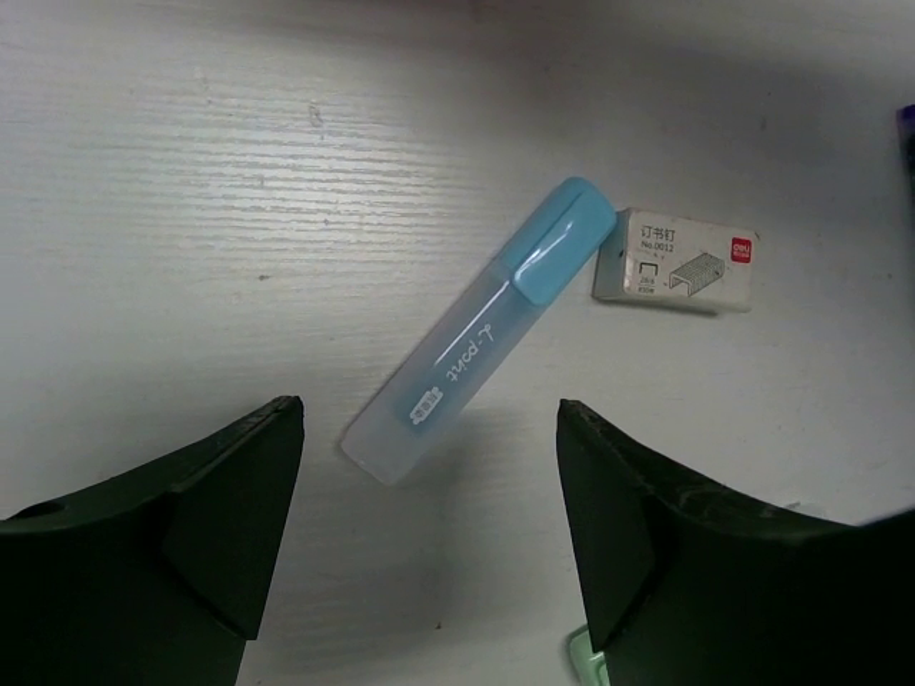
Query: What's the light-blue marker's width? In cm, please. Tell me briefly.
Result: The true width of the light-blue marker is 2.6 centimetres.
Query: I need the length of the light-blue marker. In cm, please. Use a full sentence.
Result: The true length of the light-blue marker, not its pixel size, is 11.9 centimetres.
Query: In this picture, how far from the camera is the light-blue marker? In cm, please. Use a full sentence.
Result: The image puts the light-blue marker at a depth of 18.6 centimetres.
